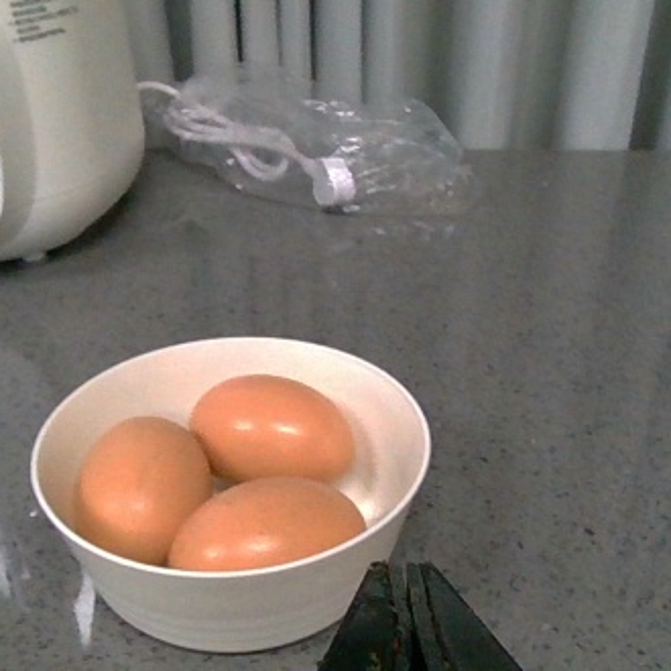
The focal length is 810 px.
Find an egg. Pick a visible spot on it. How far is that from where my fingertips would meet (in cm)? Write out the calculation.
Where the fingertips would meet: at (380, 586), depth ≈ 10.0 cm
Egg: at (267, 521), depth ≈ 21.8 cm
Forward = object depth - fingertip depth = 21.8 - 10.0 = 11.8 cm
Right of the fingertips ≈ -2.1 cm
Down from the fingertips ≈ 0.9 cm
Total distance = sqrt(forward^2 + right^2 + down^2) = sqrt(11.8^2 + (-2.1)^2 + 0.9^2) = 12.0 cm
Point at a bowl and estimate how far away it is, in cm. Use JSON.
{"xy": [271, 606], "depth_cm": 21.2}
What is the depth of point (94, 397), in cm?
26.6
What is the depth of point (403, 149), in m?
0.525
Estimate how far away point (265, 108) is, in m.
0.595
